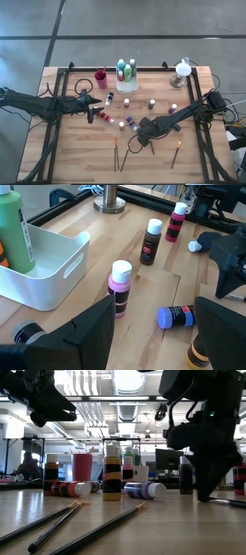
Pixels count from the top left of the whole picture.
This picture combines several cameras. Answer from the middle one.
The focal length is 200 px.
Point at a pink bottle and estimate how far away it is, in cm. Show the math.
Position in the image: (120, 287)
Endpoints: (108, 287), (129, 289)
Apparent size = √((129 - 108)² + (289 - 287)²) = 21 px
Real size ≈ 3.1 cm
Distance = focal length · real size / apparent size = 200 · 3.1 / 21 = 29.5 cm
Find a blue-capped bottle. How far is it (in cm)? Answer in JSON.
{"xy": [175, 317], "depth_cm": 31.0}
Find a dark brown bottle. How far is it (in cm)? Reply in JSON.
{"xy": [150, 242], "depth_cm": 40.5}
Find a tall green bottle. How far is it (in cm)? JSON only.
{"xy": [5, 215], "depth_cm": 28.3}
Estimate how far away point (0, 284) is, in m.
0.295
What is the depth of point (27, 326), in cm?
25.7
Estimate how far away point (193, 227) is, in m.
0.617
